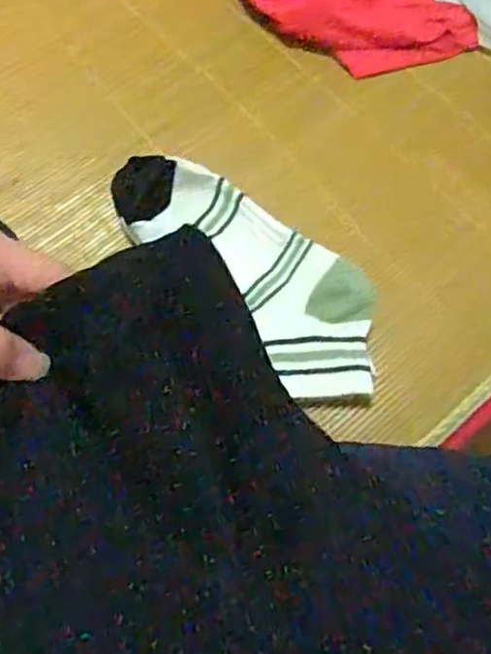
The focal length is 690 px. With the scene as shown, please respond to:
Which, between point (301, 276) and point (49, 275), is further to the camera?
point (301, 276)

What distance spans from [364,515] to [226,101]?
0.324 metres

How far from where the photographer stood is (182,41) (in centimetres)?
54.4

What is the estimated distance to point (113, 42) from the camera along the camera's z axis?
549 millimetres

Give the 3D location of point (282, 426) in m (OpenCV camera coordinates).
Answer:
(0.019, 0.049, 0.369)

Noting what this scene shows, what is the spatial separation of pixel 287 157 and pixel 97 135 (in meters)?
0.147

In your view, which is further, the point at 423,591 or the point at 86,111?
the point at 86,111

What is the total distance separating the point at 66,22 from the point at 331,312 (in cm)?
33.9

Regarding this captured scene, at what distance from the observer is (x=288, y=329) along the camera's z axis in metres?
0.461

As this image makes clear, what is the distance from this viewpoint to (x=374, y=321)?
0.468m

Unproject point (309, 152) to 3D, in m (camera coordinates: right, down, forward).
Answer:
(0.049, -0.134, 0.515)

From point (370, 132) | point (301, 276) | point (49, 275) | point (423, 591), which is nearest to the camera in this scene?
point (49, 275)

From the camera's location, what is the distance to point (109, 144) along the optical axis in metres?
0.514

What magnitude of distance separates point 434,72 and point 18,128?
0.330 metres

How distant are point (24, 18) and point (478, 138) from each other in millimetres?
392

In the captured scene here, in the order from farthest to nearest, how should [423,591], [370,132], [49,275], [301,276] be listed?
[370,132] > [301,276] > [423,591] > [49,275]

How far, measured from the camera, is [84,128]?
52.1cm

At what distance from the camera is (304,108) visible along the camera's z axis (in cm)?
52.3

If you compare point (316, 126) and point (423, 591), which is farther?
point (316, 126)

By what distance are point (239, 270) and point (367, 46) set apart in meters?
0.216

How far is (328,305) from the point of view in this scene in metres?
0.460

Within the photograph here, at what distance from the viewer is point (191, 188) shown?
0.480m

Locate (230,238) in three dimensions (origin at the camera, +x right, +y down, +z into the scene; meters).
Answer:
(-0.010, -0.062, 0.477)
